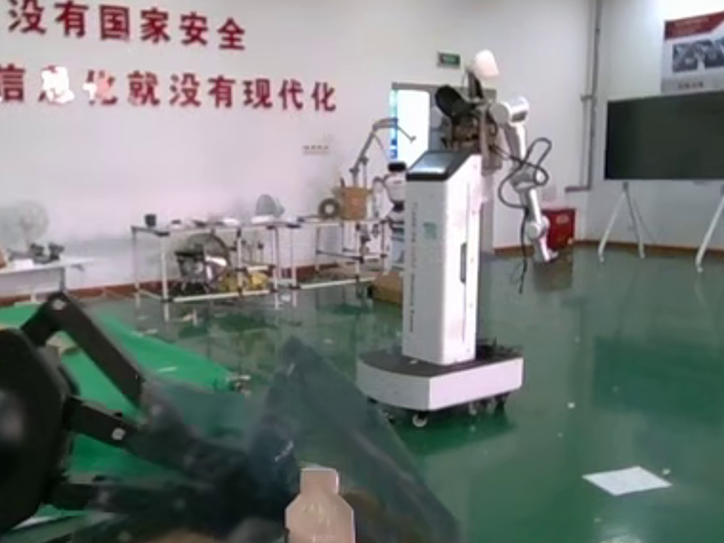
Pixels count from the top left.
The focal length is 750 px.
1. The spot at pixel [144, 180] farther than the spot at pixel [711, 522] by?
The depth of the spot at pixel [144, 180] minus the depth of the spot at pixel [711, 522] comes out to 12.9 feet.
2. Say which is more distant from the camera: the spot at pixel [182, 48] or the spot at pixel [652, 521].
Of the spot at pixel [182, 48] and the spot at pixel [652, 521], the more distant from the viewpoint is the spot at pixel [182, 48].
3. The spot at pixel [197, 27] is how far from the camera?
From the lens, the spot at pixel [197, 27] is about 21.3 feet away.
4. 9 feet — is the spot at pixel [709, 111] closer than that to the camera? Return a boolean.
false
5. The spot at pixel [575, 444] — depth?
The spot at pixel [575, 444] is at a depth of 10.1 feet.
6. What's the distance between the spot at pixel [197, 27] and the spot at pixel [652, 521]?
Measured point to point, the spot at pixel [197, 27] and the spot at pixel [652, 521] are 18.1 feet apart.
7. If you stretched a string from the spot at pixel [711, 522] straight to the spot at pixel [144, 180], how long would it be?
The segment joining the spot at pixel [711, 522] and the spot at pixel [144, 180] has a length of 17.0 feet.
